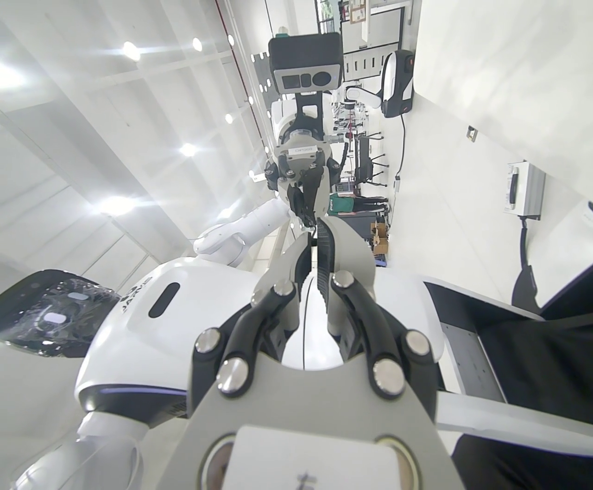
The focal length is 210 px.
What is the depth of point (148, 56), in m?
3.98
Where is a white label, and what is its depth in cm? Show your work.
Location: (266, 458)
Opposite edges: (230, 457), (396, 457)
Span in the image = 396 - 230 = 166 px
True span ≈ 3.5 cm
Depth = focal length × true span / span in the image = 210 × 3.5 / 166 = 4.4 cm
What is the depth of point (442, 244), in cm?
197.4
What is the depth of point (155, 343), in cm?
32.1
